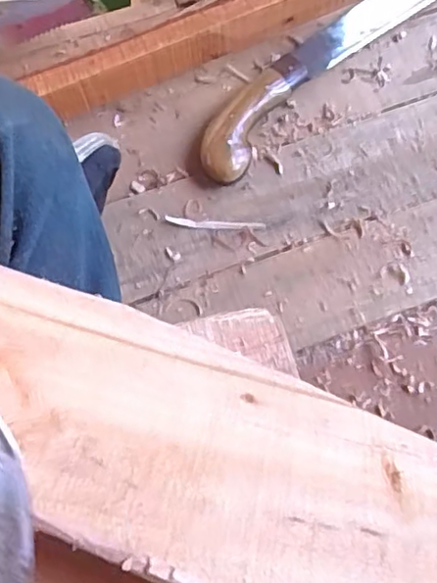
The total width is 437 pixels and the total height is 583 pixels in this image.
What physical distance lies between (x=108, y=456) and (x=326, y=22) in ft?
1.624

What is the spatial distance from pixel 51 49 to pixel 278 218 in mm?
271

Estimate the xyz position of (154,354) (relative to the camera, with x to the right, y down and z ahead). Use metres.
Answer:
(-0.031, 0.030, 0.305)

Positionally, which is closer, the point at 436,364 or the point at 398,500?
the point at 398,500

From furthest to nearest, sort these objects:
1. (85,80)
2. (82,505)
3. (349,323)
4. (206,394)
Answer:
1. (349,323)
2. (85,80)
3. (206,394)
4. (82,505)

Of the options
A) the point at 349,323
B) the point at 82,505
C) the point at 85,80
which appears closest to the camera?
the point at 82,505

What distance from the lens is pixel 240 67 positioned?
588 millimetres

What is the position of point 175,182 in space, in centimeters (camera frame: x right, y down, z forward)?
(-3.9, -9.9, 55.9)

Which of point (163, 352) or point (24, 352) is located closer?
point (24, 352)

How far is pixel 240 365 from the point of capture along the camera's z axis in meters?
0.324

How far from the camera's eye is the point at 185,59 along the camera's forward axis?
511 millimetres

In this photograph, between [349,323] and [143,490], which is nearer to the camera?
[143,490]

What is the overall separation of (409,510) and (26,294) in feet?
0.671

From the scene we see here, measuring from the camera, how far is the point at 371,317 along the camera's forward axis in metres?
0.541

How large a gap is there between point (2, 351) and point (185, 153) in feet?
1.109

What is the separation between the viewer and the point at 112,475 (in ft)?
0.820

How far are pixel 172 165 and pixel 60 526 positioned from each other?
385 millimetres

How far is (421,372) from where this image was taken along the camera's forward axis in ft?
1.761

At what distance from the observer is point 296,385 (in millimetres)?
331

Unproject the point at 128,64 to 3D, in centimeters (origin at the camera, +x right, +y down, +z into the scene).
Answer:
(-7.3, -18.5, 48.6)

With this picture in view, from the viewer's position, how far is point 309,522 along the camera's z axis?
271 mm

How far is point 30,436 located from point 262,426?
0.109m

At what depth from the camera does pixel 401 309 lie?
54.4cm
